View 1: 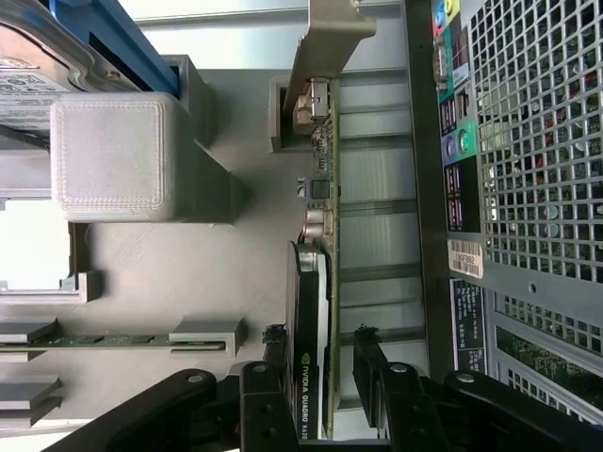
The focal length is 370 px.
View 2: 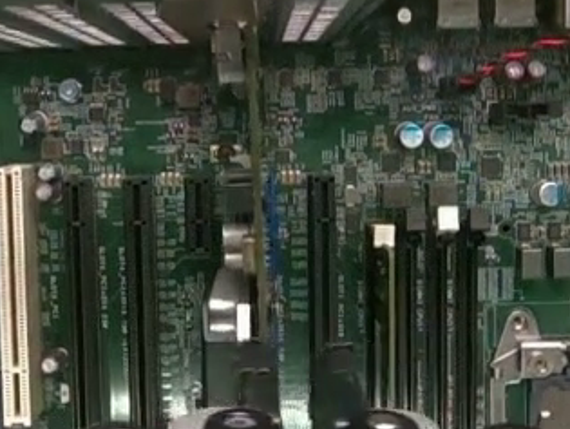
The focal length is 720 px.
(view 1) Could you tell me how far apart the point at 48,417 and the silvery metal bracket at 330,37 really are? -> about 25.9 centimetres
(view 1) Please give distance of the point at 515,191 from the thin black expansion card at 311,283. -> about 8.8 centimetres
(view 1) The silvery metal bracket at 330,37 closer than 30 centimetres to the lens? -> yes
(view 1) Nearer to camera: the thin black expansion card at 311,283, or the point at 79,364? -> the thin black expansion card at 311,283
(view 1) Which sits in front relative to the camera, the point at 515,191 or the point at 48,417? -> the point at 515,191
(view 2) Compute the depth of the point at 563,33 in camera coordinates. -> about 22.3 centimetres
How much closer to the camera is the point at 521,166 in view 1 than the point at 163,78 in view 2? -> 9.6 centimetres
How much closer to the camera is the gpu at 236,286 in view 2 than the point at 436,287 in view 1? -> 2.9 centimetres
